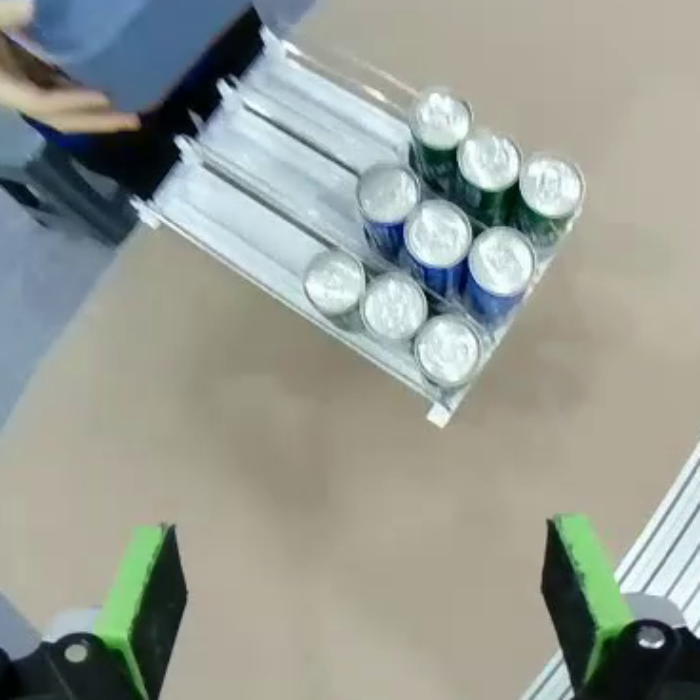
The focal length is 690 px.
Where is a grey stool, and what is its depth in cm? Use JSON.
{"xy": [67, 198], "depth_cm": 142.7}
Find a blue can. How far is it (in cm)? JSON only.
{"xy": [388, 189], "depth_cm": 53.1}
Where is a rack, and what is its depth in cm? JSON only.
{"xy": [261, 189], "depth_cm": 68.9}
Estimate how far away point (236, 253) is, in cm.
68.2
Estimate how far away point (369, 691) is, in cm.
59.8
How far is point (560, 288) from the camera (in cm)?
64.4
